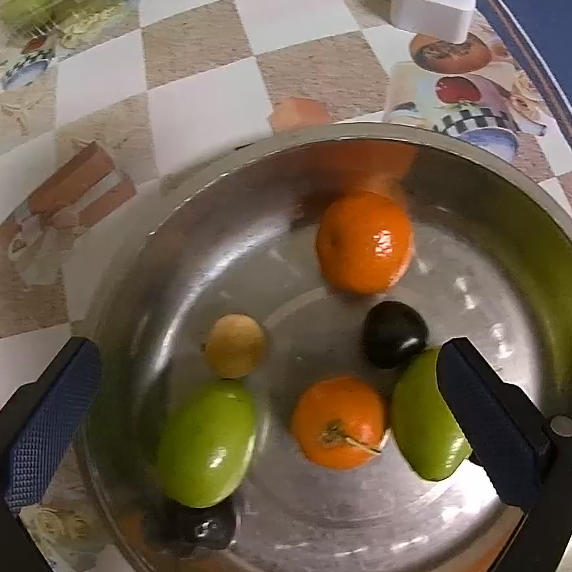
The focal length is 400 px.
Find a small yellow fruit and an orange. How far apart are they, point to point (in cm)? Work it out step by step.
Small yellow fruit: pixel (233, 348), depth: about 15.4 cm
Orange: pixel (364, 241), depth: about 14.4 cm
Difference across the image: about 6.5 cm
Depth difference = 15.4 - 14.4 = 1.0 cm
Straight-line distance = sqrt(difference across the image^2 + depth difference^2) = sqrt(6.5^2 + 1.0^2) = 6.6 cm
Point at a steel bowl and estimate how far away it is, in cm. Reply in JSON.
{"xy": [371, 542], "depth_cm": 13.6}
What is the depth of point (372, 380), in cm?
15.9
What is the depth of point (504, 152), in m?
0.18
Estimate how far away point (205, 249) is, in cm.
17.7
